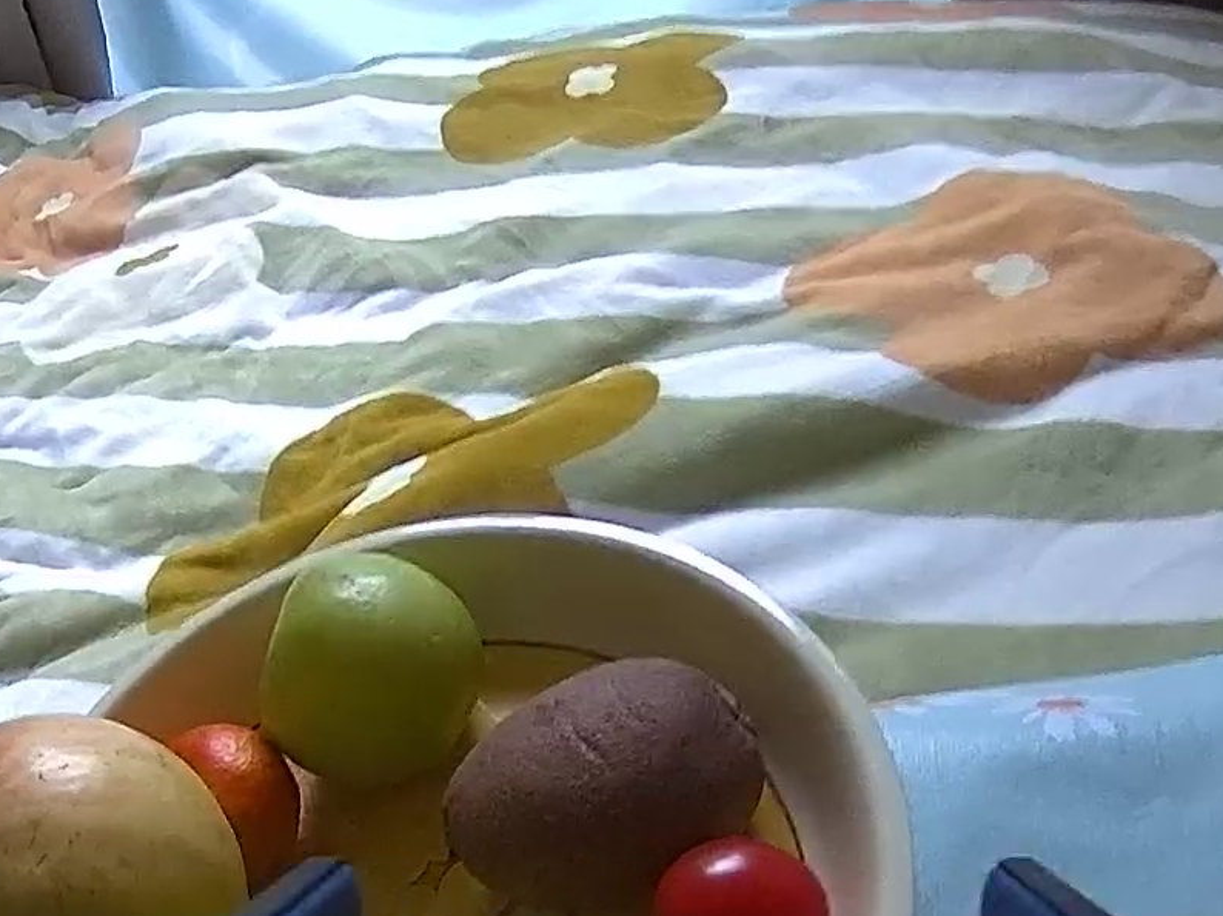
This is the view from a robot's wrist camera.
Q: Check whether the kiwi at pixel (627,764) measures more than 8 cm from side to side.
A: nope
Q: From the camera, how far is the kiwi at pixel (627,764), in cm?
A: 22.1
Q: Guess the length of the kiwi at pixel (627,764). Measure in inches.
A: 2.5
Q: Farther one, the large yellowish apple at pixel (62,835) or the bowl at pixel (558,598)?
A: bowl
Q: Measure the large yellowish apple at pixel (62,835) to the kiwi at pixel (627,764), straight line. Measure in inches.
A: 4.2
